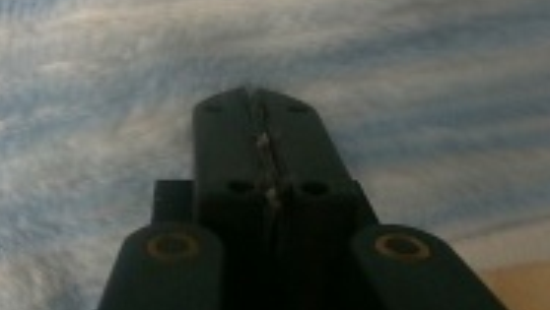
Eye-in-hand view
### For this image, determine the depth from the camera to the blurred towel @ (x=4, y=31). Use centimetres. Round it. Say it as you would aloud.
eleven centimetres

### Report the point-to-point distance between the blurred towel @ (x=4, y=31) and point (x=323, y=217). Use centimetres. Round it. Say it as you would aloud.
seven centimetres

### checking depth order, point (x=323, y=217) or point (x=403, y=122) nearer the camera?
point (x=323, y=217)

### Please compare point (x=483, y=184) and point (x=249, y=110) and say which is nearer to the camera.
point (x=249, y=110)

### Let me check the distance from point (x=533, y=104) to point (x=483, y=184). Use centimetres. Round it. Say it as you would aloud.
two centimetres

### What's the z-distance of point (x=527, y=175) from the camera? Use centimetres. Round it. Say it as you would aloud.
thirteen centimetres

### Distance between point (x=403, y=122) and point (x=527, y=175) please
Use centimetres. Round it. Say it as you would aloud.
three centimetres

